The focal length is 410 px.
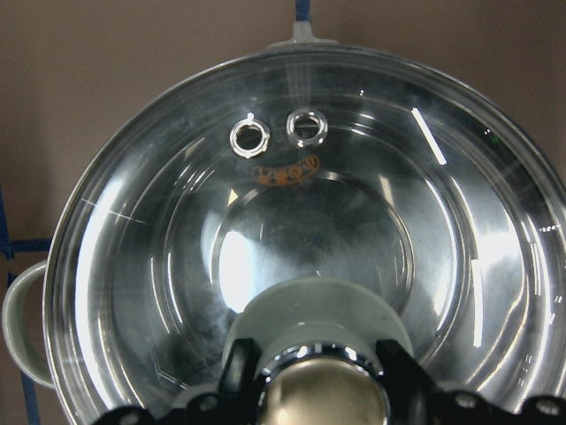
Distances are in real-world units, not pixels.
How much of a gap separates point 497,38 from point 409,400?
264mm

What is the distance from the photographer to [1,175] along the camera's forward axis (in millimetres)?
307

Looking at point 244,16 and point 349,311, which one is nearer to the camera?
point 349,311

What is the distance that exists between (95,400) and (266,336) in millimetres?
105

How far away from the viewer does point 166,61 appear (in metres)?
0.292

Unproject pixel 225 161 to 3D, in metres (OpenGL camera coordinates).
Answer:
(-0.037, 0.028, -0.236)

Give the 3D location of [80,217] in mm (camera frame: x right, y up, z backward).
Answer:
(-93, -3, -183)

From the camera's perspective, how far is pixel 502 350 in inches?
8.46

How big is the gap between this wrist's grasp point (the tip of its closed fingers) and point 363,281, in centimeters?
12.6

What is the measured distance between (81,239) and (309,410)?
5.05 inches

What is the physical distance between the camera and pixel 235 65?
0.180m

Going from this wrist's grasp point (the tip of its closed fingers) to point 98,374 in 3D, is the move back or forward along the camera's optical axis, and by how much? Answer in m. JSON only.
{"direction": "forward", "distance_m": 0.036}

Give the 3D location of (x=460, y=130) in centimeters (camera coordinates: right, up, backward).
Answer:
(8.0, 3.7, -19.1)

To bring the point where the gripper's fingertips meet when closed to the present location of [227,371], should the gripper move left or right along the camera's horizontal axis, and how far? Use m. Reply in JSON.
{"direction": "left", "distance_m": 0.030}

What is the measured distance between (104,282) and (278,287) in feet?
0.321

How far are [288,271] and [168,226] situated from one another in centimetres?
8.6

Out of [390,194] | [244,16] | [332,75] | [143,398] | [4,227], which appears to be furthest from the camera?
[4,227]

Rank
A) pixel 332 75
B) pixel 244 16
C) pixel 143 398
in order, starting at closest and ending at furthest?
pixel 332 75
pixel 143 398
pixel 244 16

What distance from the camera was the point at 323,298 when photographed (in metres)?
0.152

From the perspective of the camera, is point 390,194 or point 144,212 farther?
point 390,194

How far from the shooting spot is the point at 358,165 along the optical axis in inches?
10.07

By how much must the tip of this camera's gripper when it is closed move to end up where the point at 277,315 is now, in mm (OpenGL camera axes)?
(-15, 21, 10)

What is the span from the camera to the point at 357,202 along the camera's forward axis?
0.272 m

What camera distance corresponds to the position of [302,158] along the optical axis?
25.2 centimetres

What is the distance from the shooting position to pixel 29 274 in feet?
0.729

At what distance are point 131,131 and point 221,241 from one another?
0.341ft
